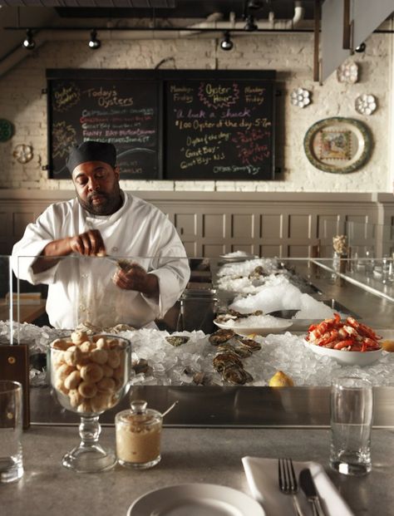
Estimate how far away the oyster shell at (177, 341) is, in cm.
137.1
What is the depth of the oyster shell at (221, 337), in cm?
147.2
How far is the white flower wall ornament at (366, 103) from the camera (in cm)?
660.9
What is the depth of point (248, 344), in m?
1.464
